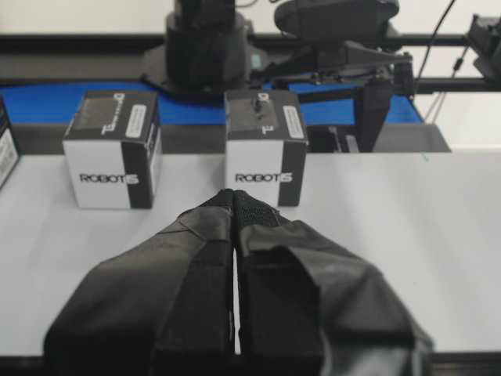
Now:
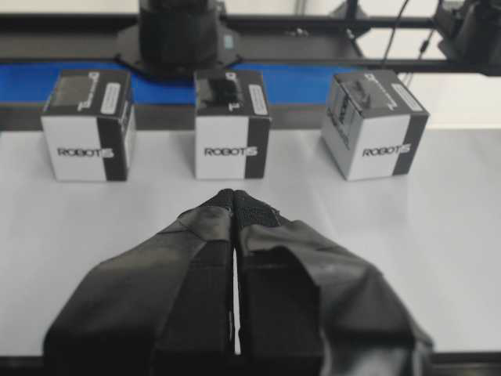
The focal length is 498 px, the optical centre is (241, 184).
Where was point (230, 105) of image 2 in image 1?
[263, 128]
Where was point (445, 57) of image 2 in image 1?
[481, 75]
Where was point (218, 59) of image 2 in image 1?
[245, 78]
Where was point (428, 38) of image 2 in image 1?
[462, 56]
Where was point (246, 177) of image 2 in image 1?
[280, 205]
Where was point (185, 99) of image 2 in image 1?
[213, 121]
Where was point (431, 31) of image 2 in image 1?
[465, 49]
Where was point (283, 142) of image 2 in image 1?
[322, 167]
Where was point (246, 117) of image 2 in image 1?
[281, 141]
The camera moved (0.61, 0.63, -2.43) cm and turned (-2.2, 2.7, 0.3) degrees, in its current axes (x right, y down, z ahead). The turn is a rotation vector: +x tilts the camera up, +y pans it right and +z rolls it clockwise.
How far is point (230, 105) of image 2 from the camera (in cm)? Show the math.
Match in image 1: (263, 128)
Lens distortion: small
Without the rotation = (263, 128) rotated by (2.2, -2.7, -0.3) degrees = (239, 109)
Parallax in x = 239 − 230 = 9 px, too small to triangulate
Depth by eye ≈ 32.5 cm
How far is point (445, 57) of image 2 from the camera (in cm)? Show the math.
Match in image 1: (481, 75)
Lens distortion: small
Without the rotation = (481, 75) rotated by (2.2, -2.7, -0.3) degrees = (454, 56)
Parallax in x = 454 − 445 = 9 px, too small to triangulate
Depth by eye ≈ 85.2 cm
